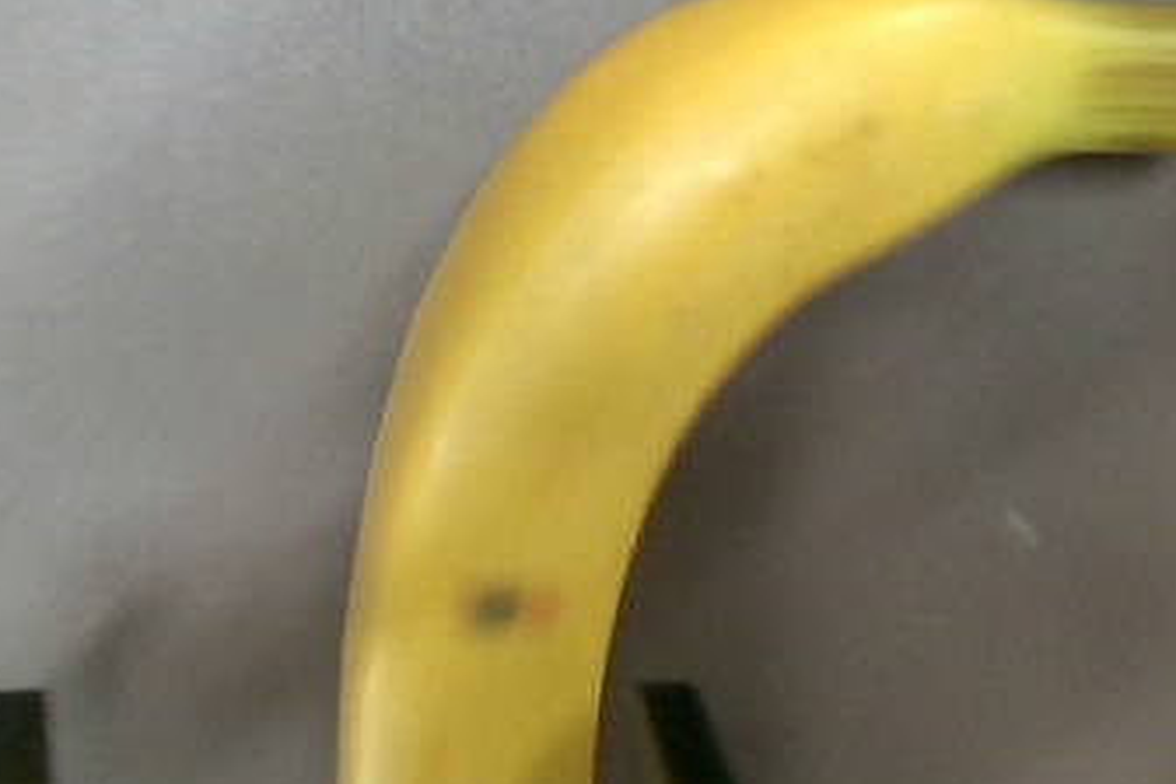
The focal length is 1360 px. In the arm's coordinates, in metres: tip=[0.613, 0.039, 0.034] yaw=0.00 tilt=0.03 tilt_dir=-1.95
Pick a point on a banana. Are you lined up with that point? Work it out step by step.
Banana: pixel (806, 113)
Spot straight below the gripper: (345, 745)
Gap right in the image: about 0.055 m
Gap up in the image: about 0.075 m
Image right, in the arm's axes = (cos(yaw), sin(yaw)) = (cos(0.00), sin(0.00)) = (1.000, 0.000)
Image up, in the arm's axes = (-sin(yaw), cos(yaw)) = (0.000, 1.000)
Move = gap right * image right + gap up * image up = 0.055 * (1.000, 0.000) + 0.075 * (0.000, 1.000) = (0.055, 0.075) m
New position = tip + move = (0.613, 0.039) + (0.055, 0.075) = (0.668, 0.114) m
Distance to move = sqrt(0.055^2 + 0.075^2) = 0.093 m
Lined up (within 0.02 m)? 0.093 >= 0.02, so no
